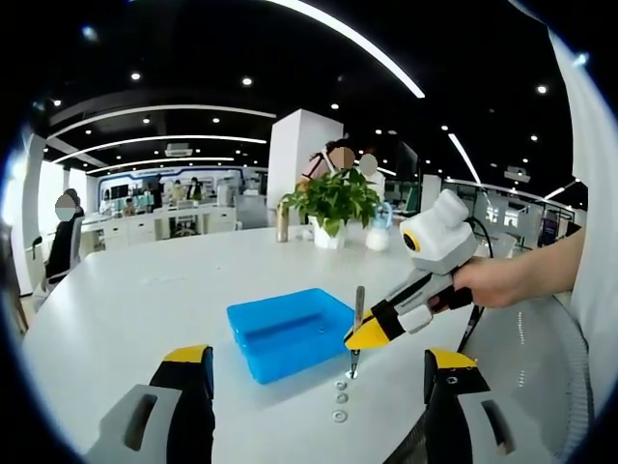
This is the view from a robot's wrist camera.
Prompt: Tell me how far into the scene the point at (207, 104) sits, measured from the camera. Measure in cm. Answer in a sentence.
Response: The distance from the camera to the point at (207, 104) is 237 cm.

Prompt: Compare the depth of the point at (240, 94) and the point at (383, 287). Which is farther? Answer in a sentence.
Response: Seen from the camera, of the point at (240, 94) and the point at (383, 287) the further one is the point at (240, 94).

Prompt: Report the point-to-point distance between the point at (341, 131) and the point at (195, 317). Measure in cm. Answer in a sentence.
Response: The distance from the point at (341, 131) to the point at (195, 317) is 361 cm.

